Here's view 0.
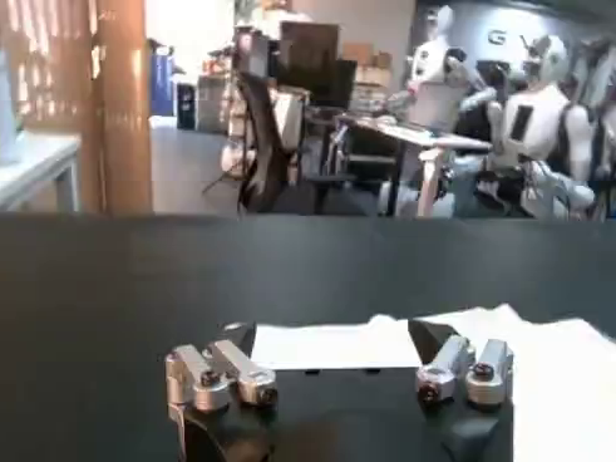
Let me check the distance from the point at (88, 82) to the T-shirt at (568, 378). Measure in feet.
7.8
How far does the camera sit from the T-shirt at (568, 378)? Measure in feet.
1.0
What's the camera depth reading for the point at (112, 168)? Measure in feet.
7.4
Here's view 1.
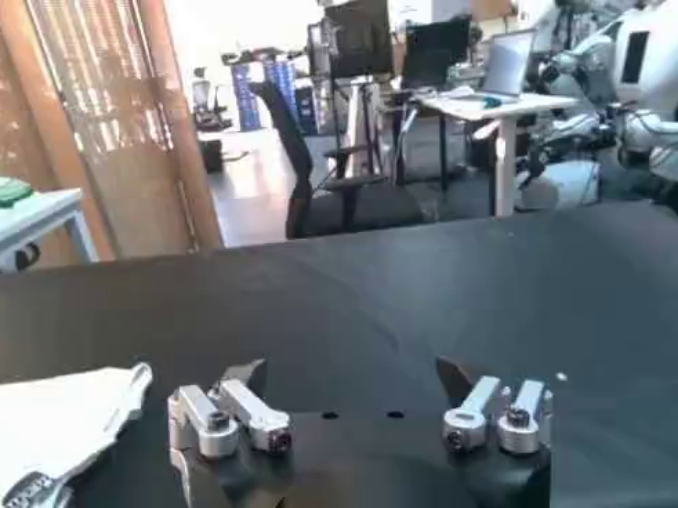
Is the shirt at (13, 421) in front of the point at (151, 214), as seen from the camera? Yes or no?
Yes
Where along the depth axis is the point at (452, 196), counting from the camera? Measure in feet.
10.9
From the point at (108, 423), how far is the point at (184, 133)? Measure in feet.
6.8
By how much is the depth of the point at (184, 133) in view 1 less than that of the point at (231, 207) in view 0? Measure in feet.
3.3
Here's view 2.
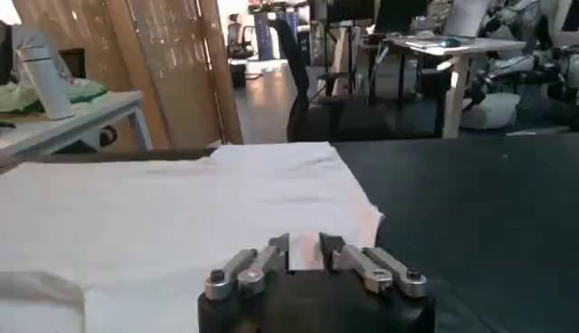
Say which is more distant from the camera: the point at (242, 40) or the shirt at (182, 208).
point at (242, 40)
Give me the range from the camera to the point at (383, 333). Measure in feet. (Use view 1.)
1.4
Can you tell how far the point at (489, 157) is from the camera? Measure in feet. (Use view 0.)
7.1
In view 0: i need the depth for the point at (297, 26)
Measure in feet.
7.3
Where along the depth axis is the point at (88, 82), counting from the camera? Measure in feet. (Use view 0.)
6.9
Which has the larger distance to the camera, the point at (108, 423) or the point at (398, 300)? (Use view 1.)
point at (398, 300)
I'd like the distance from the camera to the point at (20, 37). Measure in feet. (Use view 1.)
6.7
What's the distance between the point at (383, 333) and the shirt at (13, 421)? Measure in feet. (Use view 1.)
1.0
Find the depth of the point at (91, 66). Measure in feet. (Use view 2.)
7.0
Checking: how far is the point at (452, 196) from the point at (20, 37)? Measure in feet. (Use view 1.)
8.9
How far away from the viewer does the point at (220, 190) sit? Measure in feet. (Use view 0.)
11.8
